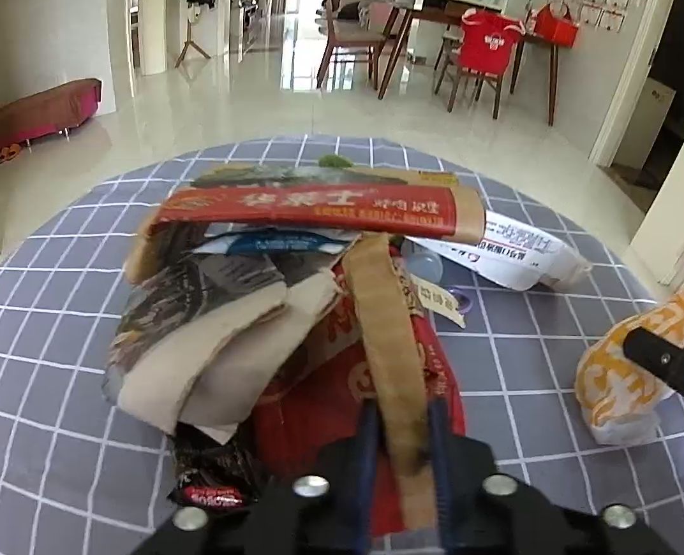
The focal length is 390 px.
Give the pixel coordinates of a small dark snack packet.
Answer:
(212, 478)

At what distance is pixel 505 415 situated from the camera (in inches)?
6.23

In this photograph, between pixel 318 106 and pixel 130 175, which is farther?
pixel 318 106

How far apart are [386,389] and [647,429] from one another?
0.524 ft

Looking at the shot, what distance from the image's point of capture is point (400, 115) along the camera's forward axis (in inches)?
91.01

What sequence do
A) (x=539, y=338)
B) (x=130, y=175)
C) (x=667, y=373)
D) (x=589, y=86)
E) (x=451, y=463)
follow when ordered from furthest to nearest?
(x=589, y=86), (x=130, y=175), (x=539, y=338), (x=667, y=373), (x=451, y=463)

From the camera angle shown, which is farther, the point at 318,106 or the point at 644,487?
the point at 318,106

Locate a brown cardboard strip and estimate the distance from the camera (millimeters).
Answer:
(390, 345), 104 millimeters

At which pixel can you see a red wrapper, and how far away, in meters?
(327, 396), 0.116 meters

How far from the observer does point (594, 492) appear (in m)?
0.127

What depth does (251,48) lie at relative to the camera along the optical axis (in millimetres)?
3761

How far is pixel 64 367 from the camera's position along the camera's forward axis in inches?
6.47

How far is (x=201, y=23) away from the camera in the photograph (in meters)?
3.221

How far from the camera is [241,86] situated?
2.671 metres

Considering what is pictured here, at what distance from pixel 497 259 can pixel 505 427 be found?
3.93 inches

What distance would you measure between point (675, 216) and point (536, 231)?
164.5 centimetres

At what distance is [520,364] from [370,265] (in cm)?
11.5

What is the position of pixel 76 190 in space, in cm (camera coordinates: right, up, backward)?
(-132.5, 45.4, -158.4)

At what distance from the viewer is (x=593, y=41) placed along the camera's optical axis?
1.965 m

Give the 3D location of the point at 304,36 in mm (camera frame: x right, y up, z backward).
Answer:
(-538, 2853, -4010)

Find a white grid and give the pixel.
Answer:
[46,369]
